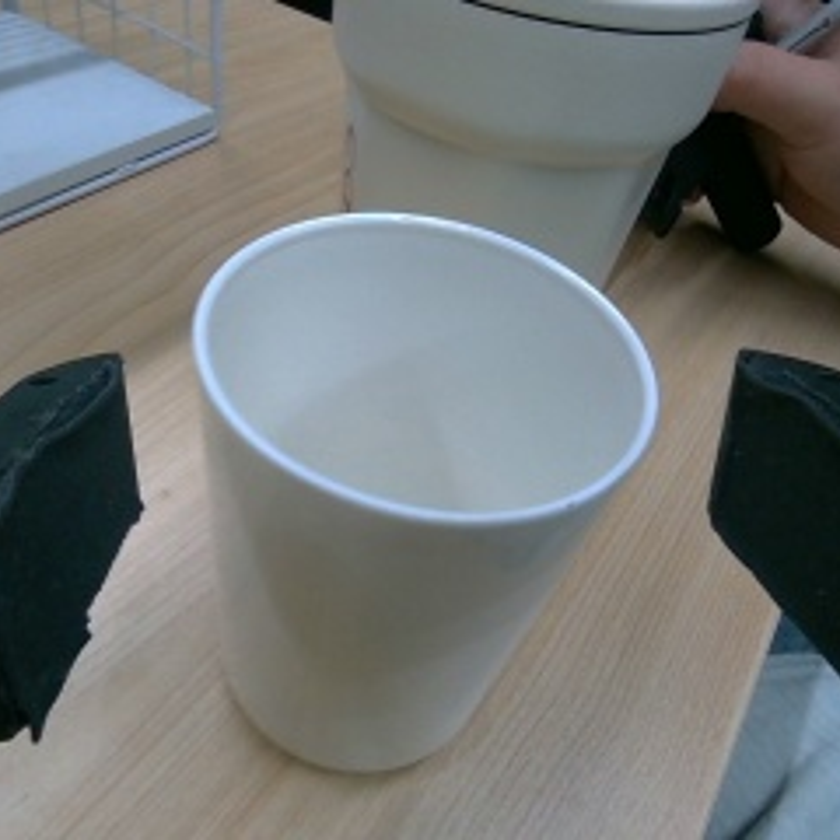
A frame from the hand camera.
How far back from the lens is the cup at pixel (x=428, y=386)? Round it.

Roughly 6 in

